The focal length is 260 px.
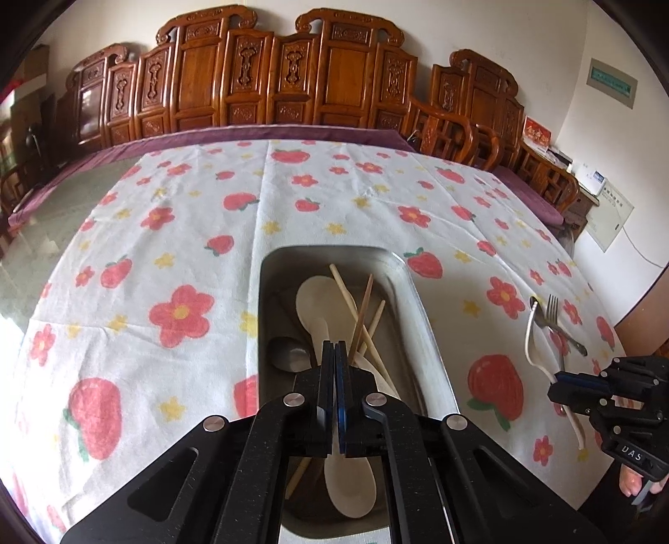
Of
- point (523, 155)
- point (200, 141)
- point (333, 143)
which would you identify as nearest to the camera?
point (333, 143)

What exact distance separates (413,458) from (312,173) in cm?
44.9

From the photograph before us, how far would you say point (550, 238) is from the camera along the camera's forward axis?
1.504 feet

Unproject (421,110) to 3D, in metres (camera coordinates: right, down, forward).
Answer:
(0.390, -0.781, 0.912)

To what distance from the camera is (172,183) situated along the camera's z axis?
366mm

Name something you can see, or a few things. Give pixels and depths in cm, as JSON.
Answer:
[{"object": "metal tin", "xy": [422, 317], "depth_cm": 18.5}, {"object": "strawberry tablecloth", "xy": [167, 260], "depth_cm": 25.3}, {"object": "dark metal spoon", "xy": [289, 356], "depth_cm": 20.3}]

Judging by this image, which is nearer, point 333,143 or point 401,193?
point 401,193

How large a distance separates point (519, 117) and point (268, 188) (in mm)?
1719

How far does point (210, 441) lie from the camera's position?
6.0cm

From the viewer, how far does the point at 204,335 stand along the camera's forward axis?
205 millimetres

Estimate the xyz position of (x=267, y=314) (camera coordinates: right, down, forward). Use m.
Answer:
(-0.057, 0.025, 0.216)

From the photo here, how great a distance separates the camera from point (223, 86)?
0.839m

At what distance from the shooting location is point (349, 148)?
21.58 inches

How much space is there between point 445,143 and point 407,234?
0.731m

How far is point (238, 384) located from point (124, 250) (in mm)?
244

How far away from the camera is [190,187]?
359 millimetres

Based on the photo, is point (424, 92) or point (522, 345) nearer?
point (522, 345)

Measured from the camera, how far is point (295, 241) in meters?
0.300
